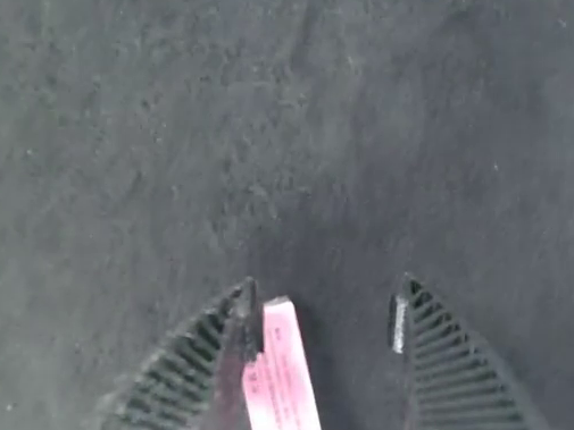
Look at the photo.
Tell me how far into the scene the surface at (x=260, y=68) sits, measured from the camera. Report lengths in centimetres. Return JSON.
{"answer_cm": 13.6}

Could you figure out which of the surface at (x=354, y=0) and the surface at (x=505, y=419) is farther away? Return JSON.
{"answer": "surface at (x=354, y=0)"}

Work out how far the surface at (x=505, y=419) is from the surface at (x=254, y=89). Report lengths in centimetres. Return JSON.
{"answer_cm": 9.7}

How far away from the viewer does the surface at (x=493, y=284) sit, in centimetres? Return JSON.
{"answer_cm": 14.2}

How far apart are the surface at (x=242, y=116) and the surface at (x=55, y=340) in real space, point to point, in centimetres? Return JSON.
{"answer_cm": 7.2}

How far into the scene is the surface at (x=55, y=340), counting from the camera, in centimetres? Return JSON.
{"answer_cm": 12.8}

